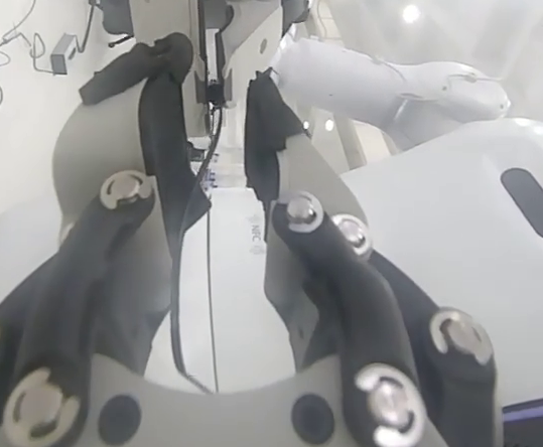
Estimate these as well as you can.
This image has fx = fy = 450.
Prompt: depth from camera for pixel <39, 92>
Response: Estimated at 206.4 cm.

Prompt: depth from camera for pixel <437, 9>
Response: Estimated at 467.6 cm.

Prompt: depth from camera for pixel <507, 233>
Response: Estimated at 38.4 cm.

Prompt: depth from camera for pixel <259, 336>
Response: Estimated at 37.0 cm.

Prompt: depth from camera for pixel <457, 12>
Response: Estimated at 444.9 cm.

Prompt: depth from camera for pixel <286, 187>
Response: Estimated at 10.4 cm.

